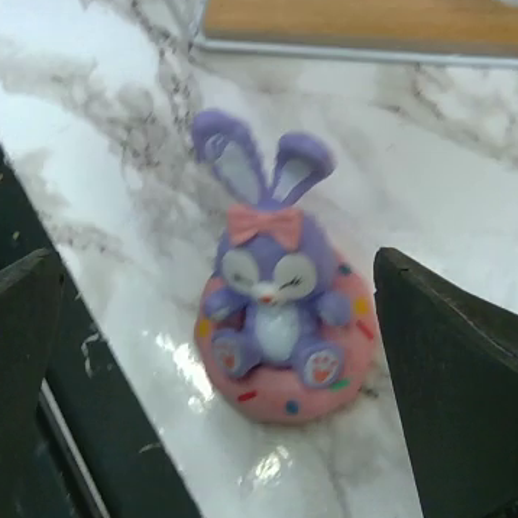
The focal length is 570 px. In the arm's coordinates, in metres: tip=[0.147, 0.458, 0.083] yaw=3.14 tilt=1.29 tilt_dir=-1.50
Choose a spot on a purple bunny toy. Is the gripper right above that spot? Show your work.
Purple bunny toy: pixel (274, 259)
Spot straight below the gripper: (240, 288)
Gap right in the picture ≈ 0.012 m
Gap up in the picture ≈ 0.006 m
Picture right, in the arm's axes = (cos(yaw), sin(yaw)) = (cos(3.14), sin(3.14)) = (-1.000, 0.002)
Picture up, in the arm's axes = (-sin(yaw), cos(yaw)) = (-0.002, -1.000)
Move = gap right × picture right + gap up × picture up = 0.012 × (-1.000, 0.002) + 0.006 × (-0.002, -1.000) = (-0.012, -0.006) m
New position = tip + move = (0.147, 0.458) + (-0.012, -0.006) = (0.135, 0.452) m
Distance to move = √((-0.012)² + (-0.006)²) = 0.013 m
Lined up (within 0.02 m)? 0.013 < 0.02, so yes
